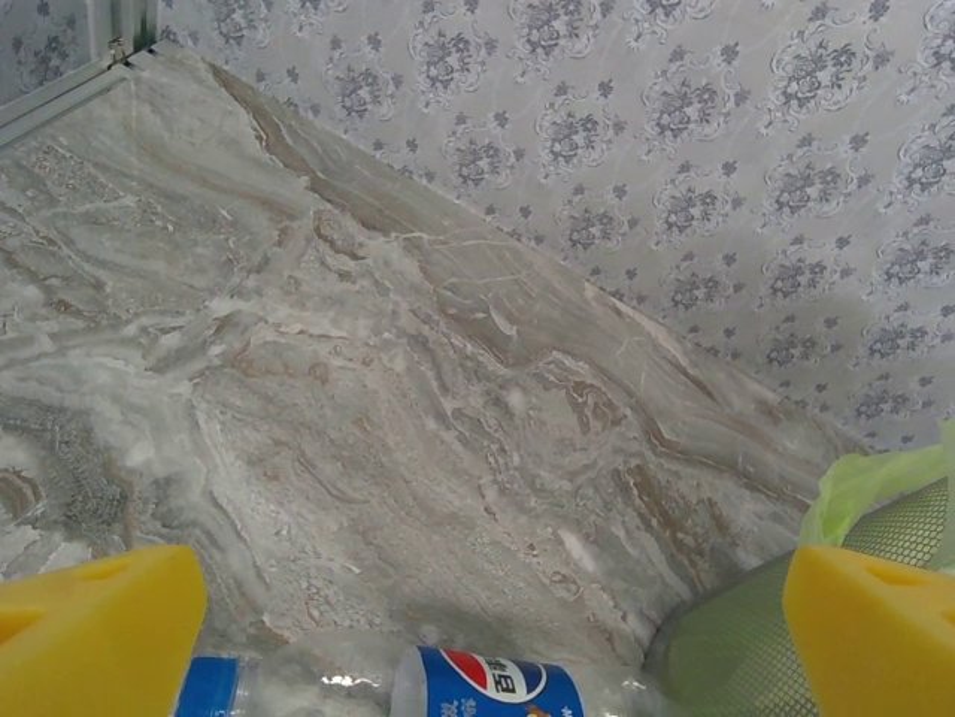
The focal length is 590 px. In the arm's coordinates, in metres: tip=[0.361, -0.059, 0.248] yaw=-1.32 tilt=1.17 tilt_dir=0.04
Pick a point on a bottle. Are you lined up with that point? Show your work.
Bottle: pixel (339, 672)
Where the gripper would land, going straight down: below the picture
Gap right in the picture ≈ 0.030 m
Gap up in the picture ≈ 0.026 m
Picture right, in the arm's axes = (cos(yaw), sin(yaw)) = (cos(-1.32), sin(-1.32)) = (0.248, -0.969)
Picture up, in the arm's axes = (-sin(yaw), cos(yaw)) = (0.969, 0.248)
Move = gap right * picture right + gap up * picture up = 0.030 * (0.248, -0.969) + 0.026 * (0.969, 0.248) = (0.033, -0.023) m
Goal = tip + move = (0.361, -0.059) + (0.033, -0.023) = (0.394, -0.082) m
Length of the move = sqrt(0.033^2 + (-0.023)^2) = 0.040 m
Lined up (within 0.02 m)? 0.040 >= 0.02, so no
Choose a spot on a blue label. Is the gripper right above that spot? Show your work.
Blue label: pixel (469, 686)
Where the gripper would land, going straight down: below the picture
Gap right in the picture ≈ 0.076 m
Gap up in the picture ≈ 0.017 m
Picture right, in the arm's axes = (cos(yaw), sin(yaw)) = (cos(-1.32), sin(-1.32)) = (0.248, -0.969)
Picture up, in the arm's axes = (-sin(yaw), cos(yaw)) = (0.969, 0.248)
Move = gap right * picture right + gap up * picture up = 0.076 * (0.248, -0.969) + 0.017 * (0.969, 0.248) = (0.035, -0.069) m
Goal = tip + move = (0.361, -0.059) + (0.035, -0.069) = (0.396, -0.128) m
Length of the move = sqrt(0.035^2 + (-0.069)^2) = 0.077 m
Lined up (within 0.02 m)? 0.077 >= 0.02, so no
